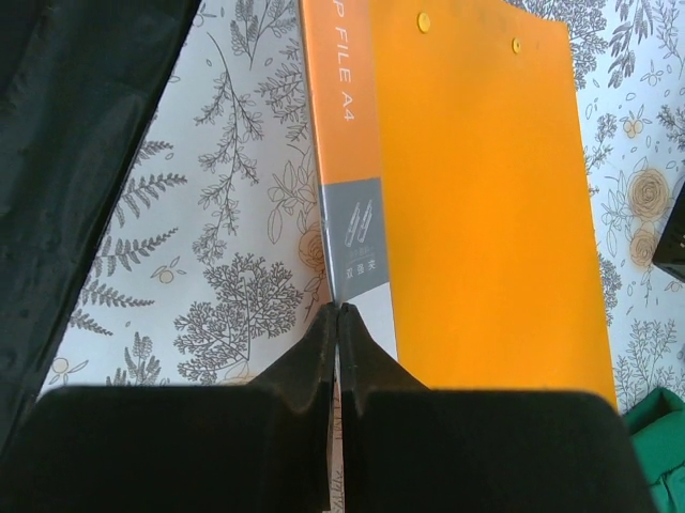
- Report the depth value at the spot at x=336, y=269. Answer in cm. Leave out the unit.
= 13.9
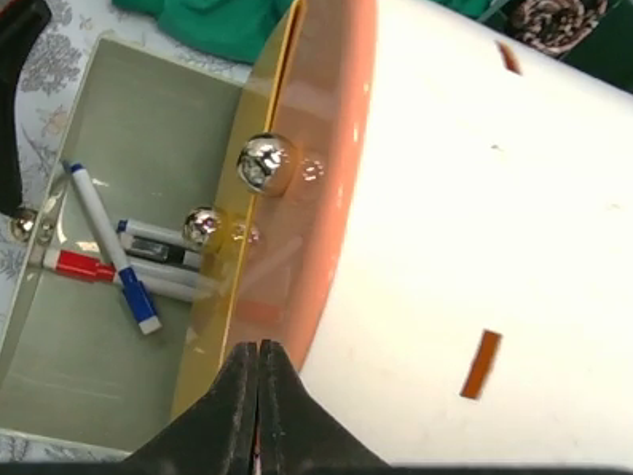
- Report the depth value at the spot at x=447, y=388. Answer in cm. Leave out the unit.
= 19.0
